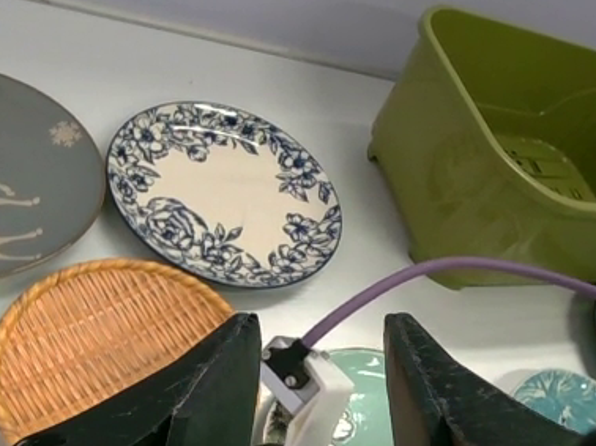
1. I need the approach-axis distance from the fingertips to the olive-green plastic bin at (519,185). In mm, please.
280 mm.
2. Teleop check — nudging the hand 70 mm forward, would it still be short of the orange woven plate at (98,325)?
Yes.
3. How far to the left or right of where the gripper is pointing is the olive-green plastic bin at (519,185) (mm)?
Best guess: 151 mm right.
4. How big is the sideways gap from the hand to the orange woven plate at (98,325), and which way (mm)?
164 mm left to line up with the orange woven plate at (98,325).
